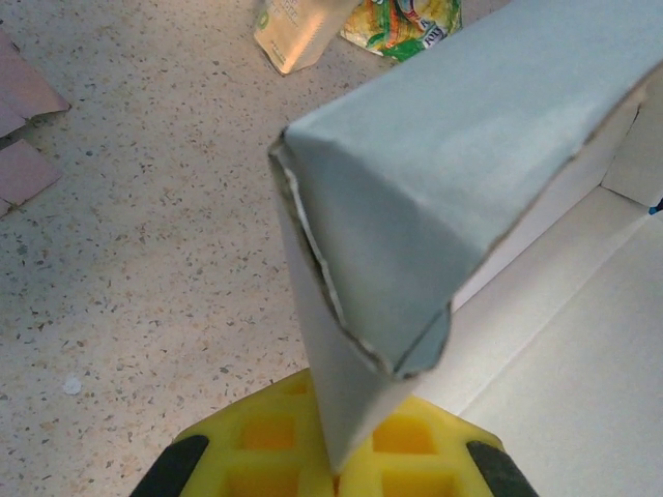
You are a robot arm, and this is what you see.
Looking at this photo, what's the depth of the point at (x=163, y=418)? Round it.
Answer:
0.21 m, roughly.
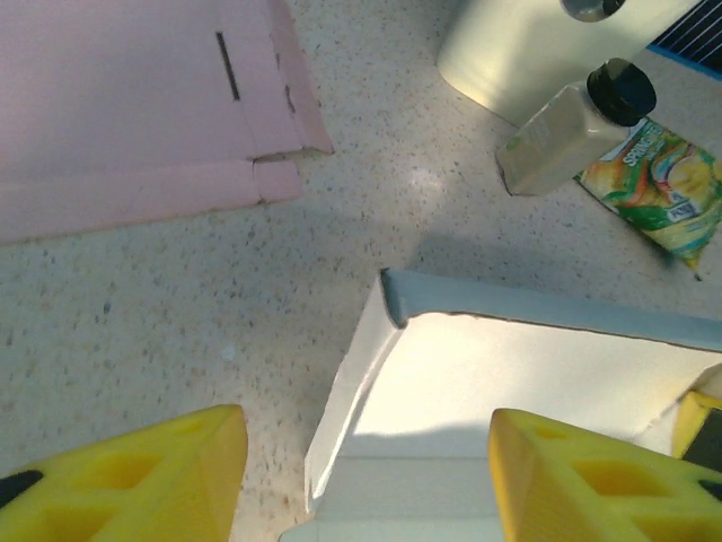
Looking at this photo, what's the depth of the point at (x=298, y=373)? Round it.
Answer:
0.24 m, roughly.
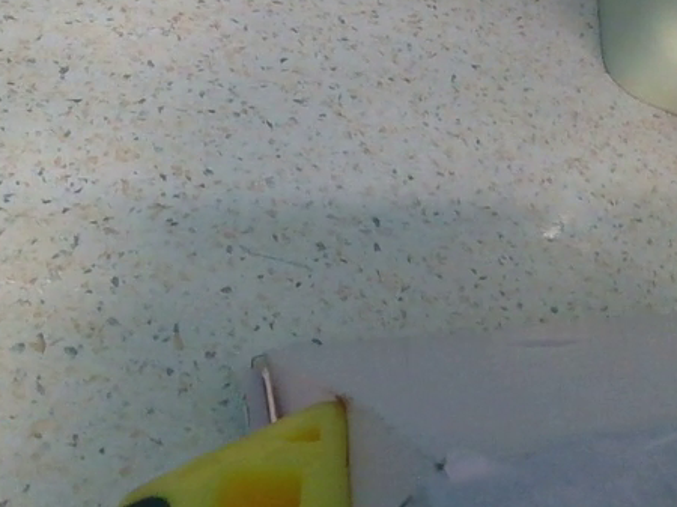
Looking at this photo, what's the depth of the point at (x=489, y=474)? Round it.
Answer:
0.07 m, roughly.
